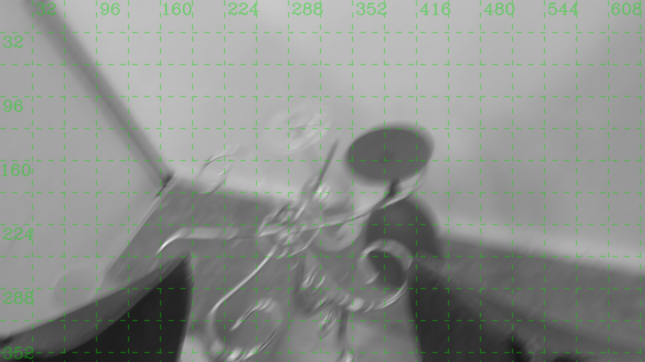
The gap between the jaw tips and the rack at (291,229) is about 8.5 inches.
